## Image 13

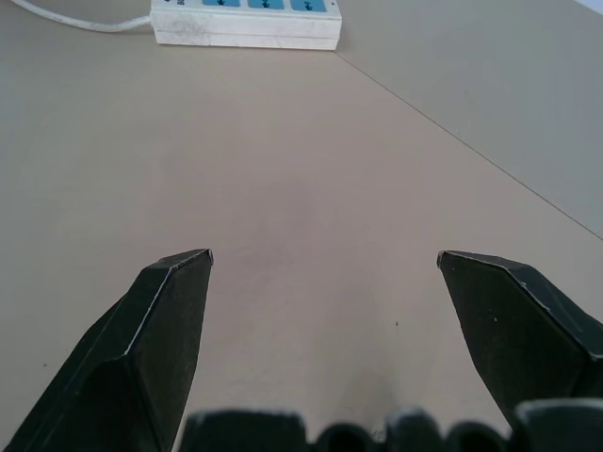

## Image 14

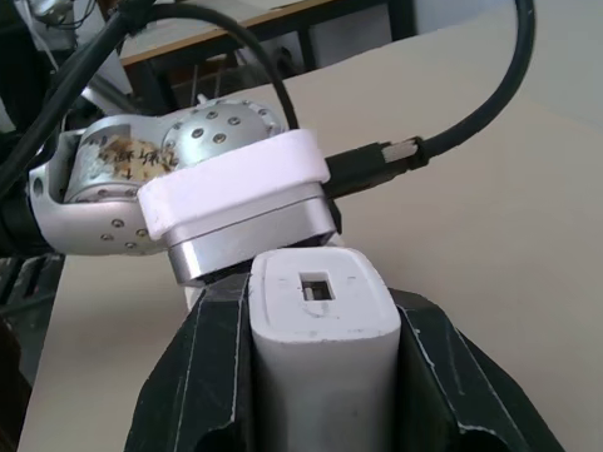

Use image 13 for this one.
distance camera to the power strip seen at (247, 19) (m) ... 0.351
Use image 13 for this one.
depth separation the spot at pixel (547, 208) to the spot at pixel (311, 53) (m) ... 0.071
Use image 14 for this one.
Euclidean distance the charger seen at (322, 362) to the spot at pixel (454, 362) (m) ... 0.017
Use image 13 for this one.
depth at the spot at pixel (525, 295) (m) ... 0.068
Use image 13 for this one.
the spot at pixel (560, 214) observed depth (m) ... 0.322
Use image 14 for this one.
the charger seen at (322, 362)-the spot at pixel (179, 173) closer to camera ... charger seen at (322, 362)
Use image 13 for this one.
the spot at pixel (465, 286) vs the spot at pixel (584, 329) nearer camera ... spot at pixel (584, 329)
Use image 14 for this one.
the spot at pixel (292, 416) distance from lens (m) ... 0.069
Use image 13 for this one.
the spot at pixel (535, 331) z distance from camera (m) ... 0.066
